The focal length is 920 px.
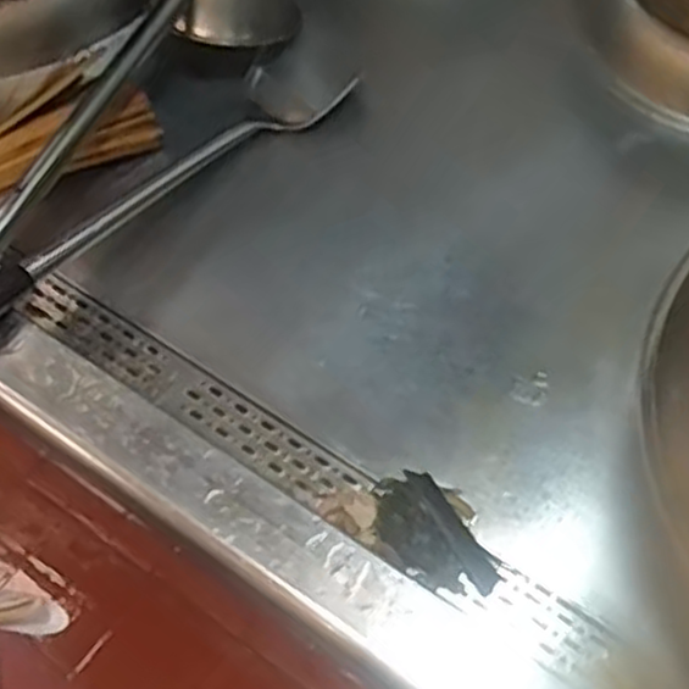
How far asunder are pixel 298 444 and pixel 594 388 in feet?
0.85

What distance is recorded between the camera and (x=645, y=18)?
2.972 ft

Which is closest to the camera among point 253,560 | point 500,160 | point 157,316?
point 253,560

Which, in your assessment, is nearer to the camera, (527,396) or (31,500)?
(527,396)

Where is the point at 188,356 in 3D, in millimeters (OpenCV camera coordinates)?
(-143, 13, 847)

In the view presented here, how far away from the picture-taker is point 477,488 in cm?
74.9

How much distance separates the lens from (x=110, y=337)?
2.825 feet

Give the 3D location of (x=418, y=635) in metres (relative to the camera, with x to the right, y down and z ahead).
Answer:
(0.054, 0.211, 0.643)

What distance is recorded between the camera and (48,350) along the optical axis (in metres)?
0.78

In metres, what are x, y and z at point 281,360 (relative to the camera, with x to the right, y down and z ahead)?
(-0.058, 0.016, 0.842)

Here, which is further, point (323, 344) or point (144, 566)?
point (144, 566)

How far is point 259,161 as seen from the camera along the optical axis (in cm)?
94.1

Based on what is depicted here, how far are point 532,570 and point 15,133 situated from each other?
61.4 centimetres

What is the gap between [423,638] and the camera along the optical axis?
0.64 meters

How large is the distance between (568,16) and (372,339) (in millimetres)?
456

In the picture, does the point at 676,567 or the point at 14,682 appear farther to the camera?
the point at 14,682

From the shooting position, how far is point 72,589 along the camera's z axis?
58.39 inches

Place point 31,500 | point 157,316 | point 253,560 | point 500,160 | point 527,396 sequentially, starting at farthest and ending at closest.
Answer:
point 31,500, point 500,160, point 157,316, point 527,396, point 253,560

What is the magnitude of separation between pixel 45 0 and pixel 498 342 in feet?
1.96

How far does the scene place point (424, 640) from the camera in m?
0.64

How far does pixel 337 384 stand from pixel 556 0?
513 mm

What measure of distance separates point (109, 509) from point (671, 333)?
1064mm

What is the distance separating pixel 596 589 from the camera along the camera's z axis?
2.342 ft
